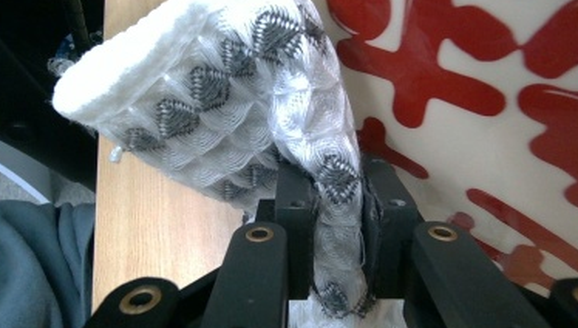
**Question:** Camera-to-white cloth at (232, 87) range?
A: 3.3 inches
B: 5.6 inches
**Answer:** A

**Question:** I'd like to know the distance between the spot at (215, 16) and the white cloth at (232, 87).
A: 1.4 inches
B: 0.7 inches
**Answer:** B

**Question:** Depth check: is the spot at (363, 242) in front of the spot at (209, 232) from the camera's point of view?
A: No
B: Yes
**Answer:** B

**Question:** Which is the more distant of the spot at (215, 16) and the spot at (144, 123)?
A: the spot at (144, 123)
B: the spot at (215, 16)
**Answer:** A

